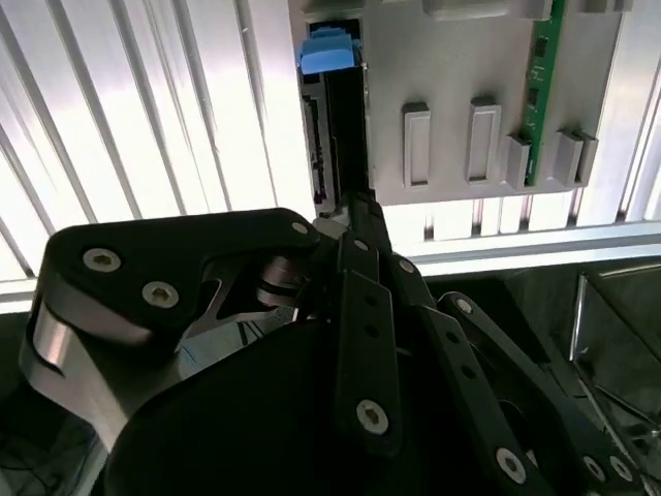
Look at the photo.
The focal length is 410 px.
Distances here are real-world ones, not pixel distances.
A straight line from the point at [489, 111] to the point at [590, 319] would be 1.238m long.
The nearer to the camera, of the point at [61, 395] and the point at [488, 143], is the point at [61, 395].
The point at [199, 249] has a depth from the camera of 0.088m.
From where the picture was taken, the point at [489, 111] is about 0.274m away.
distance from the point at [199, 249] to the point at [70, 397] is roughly 0.038m
